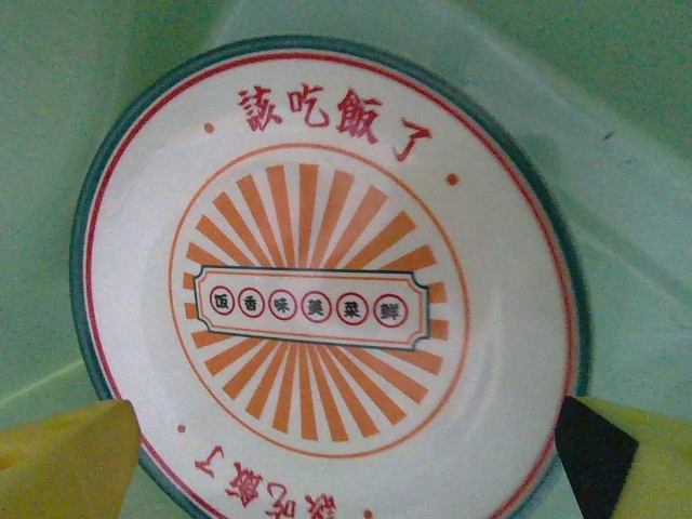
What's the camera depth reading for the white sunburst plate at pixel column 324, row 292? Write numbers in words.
One hundred forty-three millimetres

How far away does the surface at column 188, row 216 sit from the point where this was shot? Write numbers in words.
One hundred fifty-four millimetres

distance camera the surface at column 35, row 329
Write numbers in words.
One hundred sixty-nine millimetres

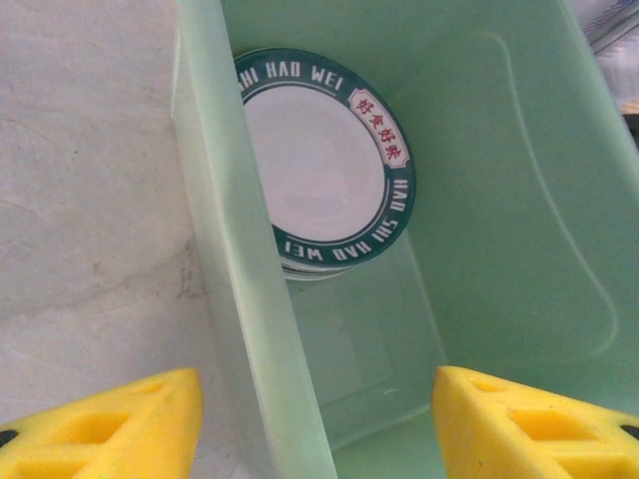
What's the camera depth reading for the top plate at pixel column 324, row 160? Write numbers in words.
Three hundred twenty-three millimetres

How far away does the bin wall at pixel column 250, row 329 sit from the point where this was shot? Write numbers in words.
One hundred thirteen millimetres

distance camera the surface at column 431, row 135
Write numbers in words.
Three hundred fifty-one millimetres

